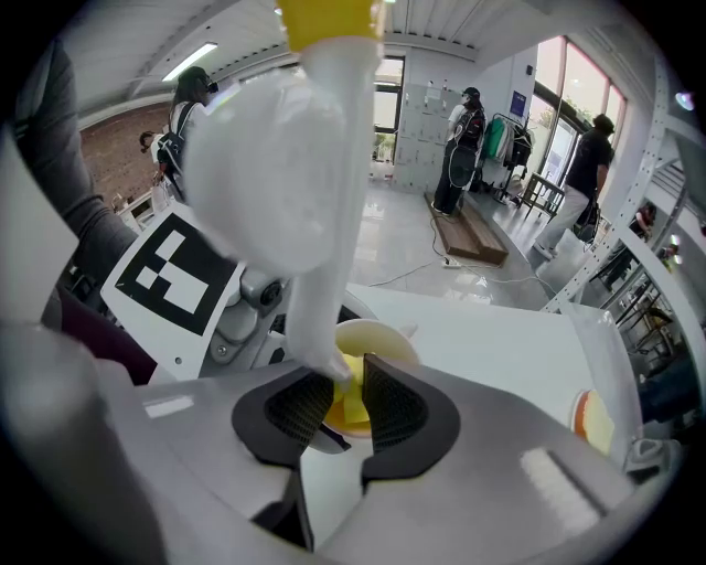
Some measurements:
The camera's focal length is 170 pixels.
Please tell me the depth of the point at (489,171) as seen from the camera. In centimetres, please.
217.4 cm
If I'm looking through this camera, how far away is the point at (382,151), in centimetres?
252.8 cm
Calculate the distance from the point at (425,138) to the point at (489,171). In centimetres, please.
131.5 cm
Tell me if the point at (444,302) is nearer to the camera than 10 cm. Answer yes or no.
No
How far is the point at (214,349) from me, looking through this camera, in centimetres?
8.5 cm
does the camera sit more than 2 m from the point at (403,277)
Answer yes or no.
No
